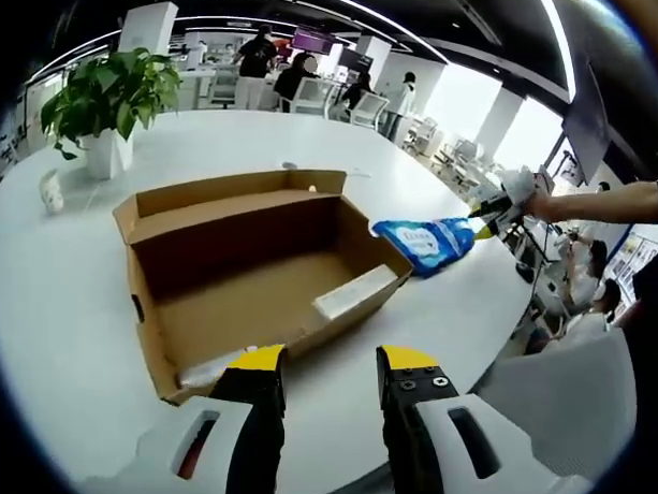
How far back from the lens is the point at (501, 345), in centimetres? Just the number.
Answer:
32.3
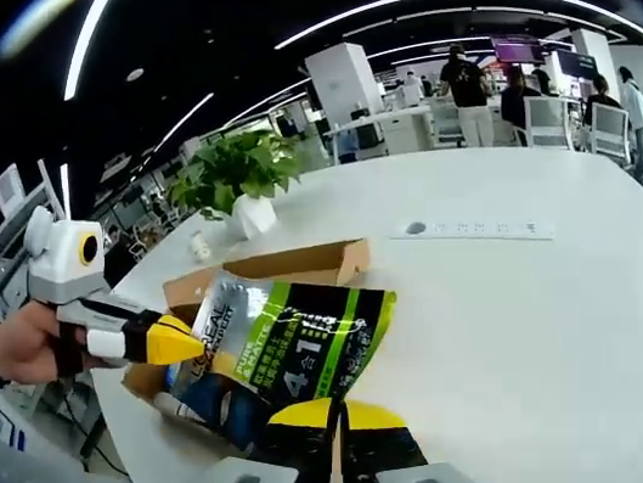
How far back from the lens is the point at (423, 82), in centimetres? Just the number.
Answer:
505.3
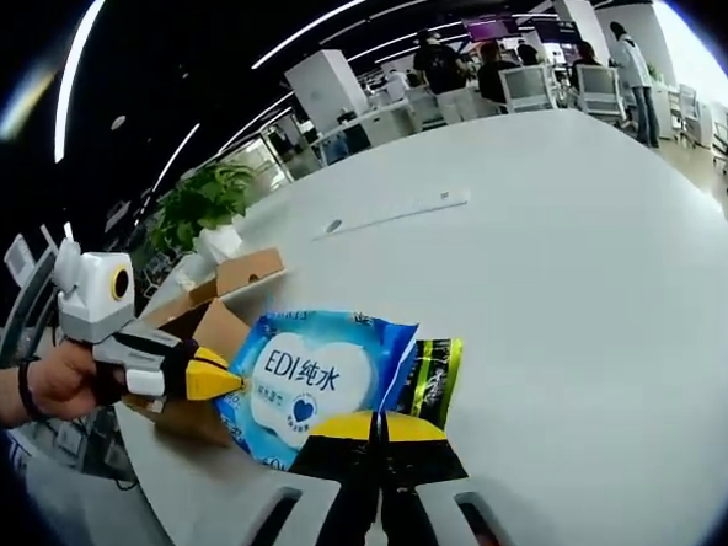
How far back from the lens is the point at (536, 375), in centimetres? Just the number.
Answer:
14.3
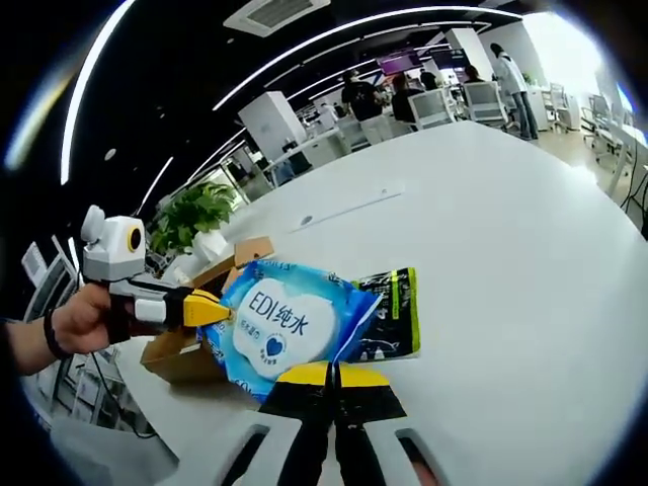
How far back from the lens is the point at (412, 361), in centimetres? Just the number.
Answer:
18.0
